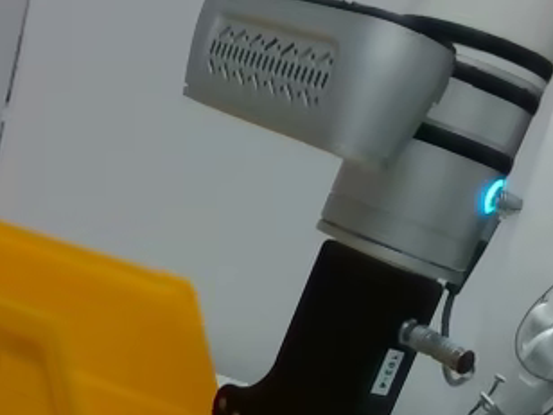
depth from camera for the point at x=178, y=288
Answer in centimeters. The point at x=178, y=288 sits about 52.1 centimeters away.
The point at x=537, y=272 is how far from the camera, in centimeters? About 257.3 centimeters.
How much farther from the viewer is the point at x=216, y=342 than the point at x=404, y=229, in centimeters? That's about 51.0 centimeters.
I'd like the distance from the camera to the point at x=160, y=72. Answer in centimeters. Roughly 85.0 centimeters.
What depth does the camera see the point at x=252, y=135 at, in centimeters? 84.8 centimeters, roughly.
